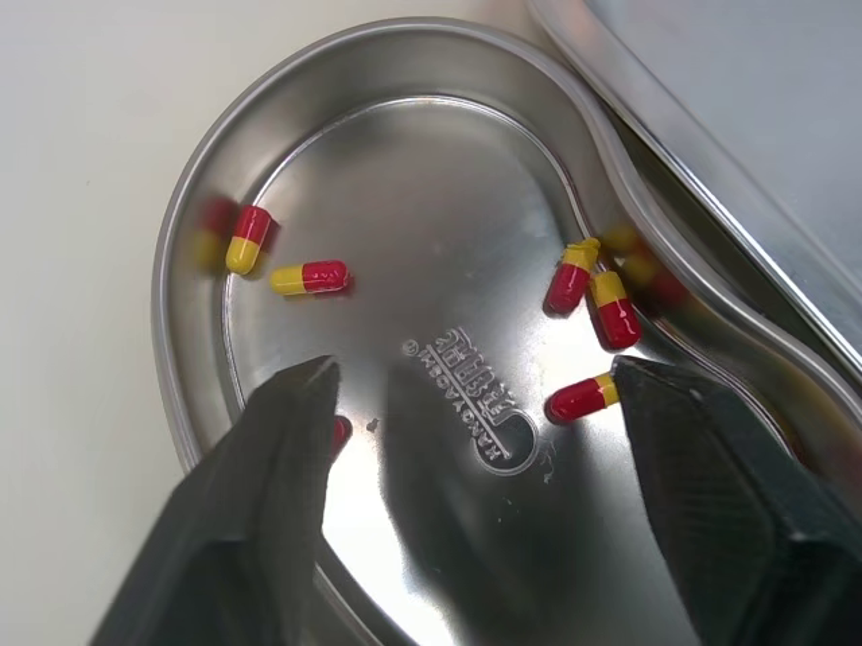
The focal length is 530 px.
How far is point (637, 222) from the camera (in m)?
0.11
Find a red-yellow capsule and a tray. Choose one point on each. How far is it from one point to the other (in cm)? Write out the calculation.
Red-yellow capsule: at (327, 275), depth ≈ 13.4 cm
Tray: at (428, 154), depth ≈ 14.7 cm
Gap in the image plane ≈ 4.3 cm
Depth gap = 14.7 - 13.4 = 1.3 cm
Total distance = √(gap in the image plane² + depth gap²) = √(4.3² + 1.3²) = 4.5 cm
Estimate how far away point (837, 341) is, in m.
0.11
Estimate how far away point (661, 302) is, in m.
0.12
